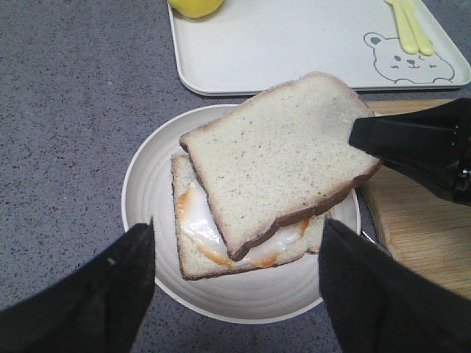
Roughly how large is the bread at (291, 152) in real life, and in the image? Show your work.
True size ≈ 13.7 cm
Opposite edges: (208, 198), (370, 110)
Size in pixels = √((370 − 208)² + (198 − 110)²) = 184 px
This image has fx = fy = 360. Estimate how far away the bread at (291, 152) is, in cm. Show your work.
Distance from the camera = focal length × true size ÷ size in pixels = 360 × 13.7 ÷ 184 = 26.8 cm
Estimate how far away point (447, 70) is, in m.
0.48
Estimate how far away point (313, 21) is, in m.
0.49
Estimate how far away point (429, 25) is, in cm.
52.5
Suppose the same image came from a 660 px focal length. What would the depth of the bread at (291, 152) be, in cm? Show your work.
Distance from the camera = focal length × true size ÷ size in pixels = 660 × 13.7 ÷ 184 = 49.1 cm
